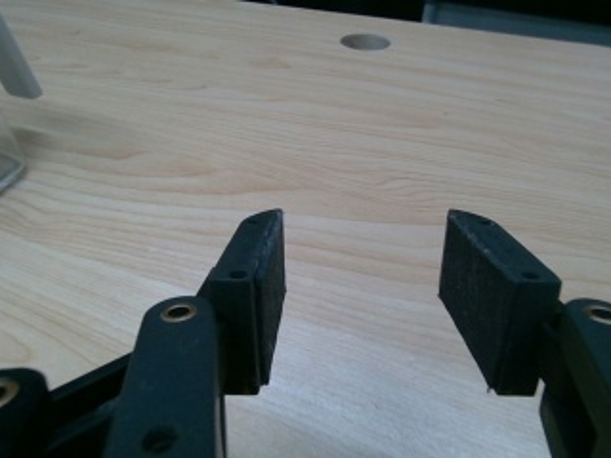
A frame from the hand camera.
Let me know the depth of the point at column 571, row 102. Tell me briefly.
The estimated depth of the point at column 571, row 102 from the camera is 31.0 cm.
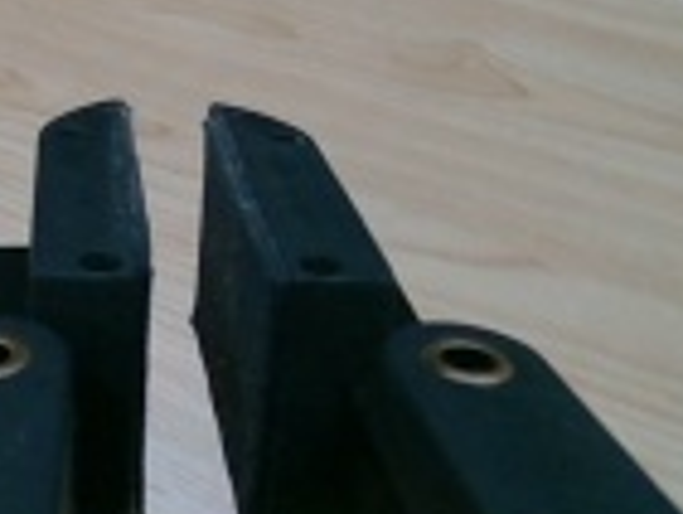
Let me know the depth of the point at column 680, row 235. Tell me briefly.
The estimated depth of the point at column 680, row 235 from the camera is 27.2 cm.
